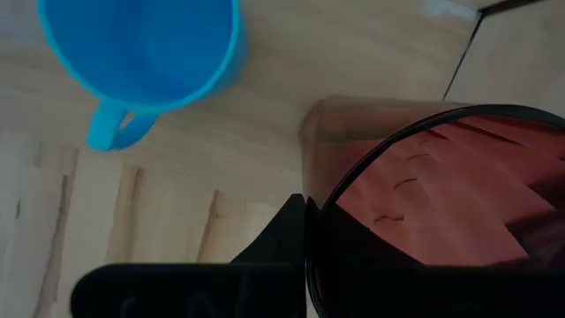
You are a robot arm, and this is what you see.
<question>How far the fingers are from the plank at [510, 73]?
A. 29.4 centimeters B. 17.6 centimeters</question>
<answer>A</answer>
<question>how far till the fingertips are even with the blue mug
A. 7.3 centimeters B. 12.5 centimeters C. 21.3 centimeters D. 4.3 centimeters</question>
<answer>B</answer>
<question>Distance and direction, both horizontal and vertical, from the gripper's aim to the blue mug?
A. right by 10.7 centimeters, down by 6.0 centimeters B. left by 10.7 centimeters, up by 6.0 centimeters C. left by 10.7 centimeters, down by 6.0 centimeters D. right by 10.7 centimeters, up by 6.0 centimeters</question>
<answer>B</answer>
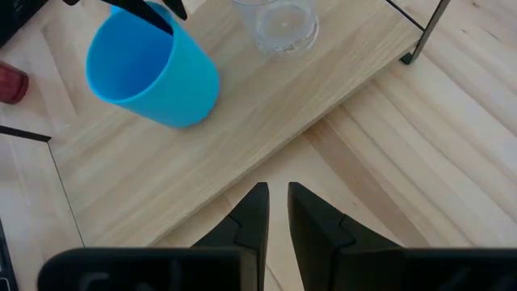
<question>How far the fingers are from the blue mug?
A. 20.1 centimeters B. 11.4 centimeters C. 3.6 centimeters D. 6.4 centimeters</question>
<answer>A</answer>
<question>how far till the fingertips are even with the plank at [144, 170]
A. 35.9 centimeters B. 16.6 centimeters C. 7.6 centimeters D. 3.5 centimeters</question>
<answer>B</answer>
